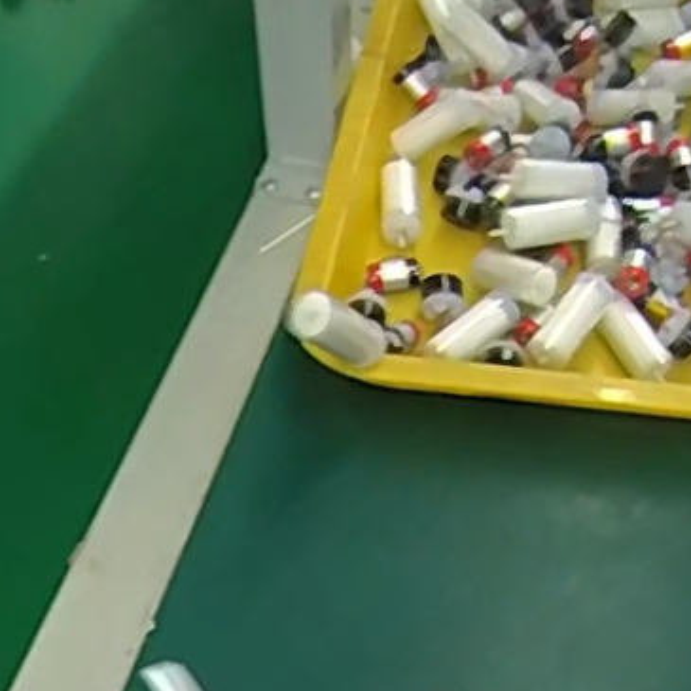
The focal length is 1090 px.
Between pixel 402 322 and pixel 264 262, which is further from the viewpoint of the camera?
pixel 264 262

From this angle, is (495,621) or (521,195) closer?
(495,621)

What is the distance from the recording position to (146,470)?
0.48 meters

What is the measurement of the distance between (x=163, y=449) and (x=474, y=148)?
23.7 centimetres

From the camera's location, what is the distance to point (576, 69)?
0.66 m

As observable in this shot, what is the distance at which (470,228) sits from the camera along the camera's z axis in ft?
1.89

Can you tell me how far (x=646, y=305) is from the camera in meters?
0.53

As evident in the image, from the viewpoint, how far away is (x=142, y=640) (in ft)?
1.42

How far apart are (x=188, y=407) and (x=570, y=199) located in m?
0.22

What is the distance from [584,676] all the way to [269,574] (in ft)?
0.44

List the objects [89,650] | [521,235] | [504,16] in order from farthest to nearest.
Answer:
[504,16] > [521,235] > [89,650]

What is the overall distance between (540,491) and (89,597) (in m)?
0.20

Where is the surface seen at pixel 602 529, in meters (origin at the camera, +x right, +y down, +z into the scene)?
(0.112, 0.080, 0.462)

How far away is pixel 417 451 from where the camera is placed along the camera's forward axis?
0.48m

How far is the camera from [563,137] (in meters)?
0.58

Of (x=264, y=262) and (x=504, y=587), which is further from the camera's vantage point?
(x=264, y=262)

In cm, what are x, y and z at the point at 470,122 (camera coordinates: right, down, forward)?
(6.9, -12.2, 60.7)

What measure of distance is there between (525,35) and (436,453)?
0.31 m

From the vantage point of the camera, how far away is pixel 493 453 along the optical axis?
48.7 cm

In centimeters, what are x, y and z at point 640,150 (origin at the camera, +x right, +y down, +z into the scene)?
(16.0, -10.5, 58.6)

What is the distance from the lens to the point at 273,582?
0.45 meters

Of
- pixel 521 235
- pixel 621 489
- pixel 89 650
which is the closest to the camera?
pixel 89 650
